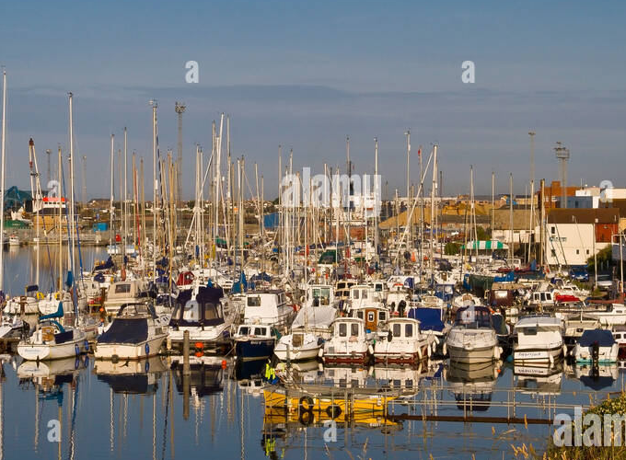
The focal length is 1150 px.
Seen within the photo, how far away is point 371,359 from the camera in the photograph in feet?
164

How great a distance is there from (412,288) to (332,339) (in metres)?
24.7

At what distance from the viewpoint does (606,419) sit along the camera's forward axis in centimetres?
2073

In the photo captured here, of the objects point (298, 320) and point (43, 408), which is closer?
point (43, 408)

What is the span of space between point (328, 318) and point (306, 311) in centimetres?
124

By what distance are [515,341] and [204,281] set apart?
24.7 meters

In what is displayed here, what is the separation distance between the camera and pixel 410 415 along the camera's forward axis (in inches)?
1402

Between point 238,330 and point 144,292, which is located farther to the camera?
point 144,292

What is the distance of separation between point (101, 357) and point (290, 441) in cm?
1952

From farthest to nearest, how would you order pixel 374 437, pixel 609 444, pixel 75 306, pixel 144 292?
pixel 144 292
pixel 75 306
pixel 374 437
pixel 609 444

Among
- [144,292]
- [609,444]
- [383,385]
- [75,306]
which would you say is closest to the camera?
[609,444]

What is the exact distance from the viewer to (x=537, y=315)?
59.2 meters

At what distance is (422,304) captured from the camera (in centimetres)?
6489

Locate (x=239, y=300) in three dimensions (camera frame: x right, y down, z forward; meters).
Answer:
(-4.11, 3.97, 64.99)

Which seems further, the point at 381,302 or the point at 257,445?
the point at 381,302

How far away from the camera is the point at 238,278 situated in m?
77.5

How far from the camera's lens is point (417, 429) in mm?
35174

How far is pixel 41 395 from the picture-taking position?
46178 millimetres

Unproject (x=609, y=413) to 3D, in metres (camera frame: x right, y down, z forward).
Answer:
(5.70, 3.53, 22.08)

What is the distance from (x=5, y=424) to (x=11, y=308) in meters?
26.4

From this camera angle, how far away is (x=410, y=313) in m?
58.2

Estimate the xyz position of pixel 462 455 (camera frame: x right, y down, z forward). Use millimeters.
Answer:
(3984, 6021, 30661)

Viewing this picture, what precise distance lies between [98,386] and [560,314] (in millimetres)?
24597
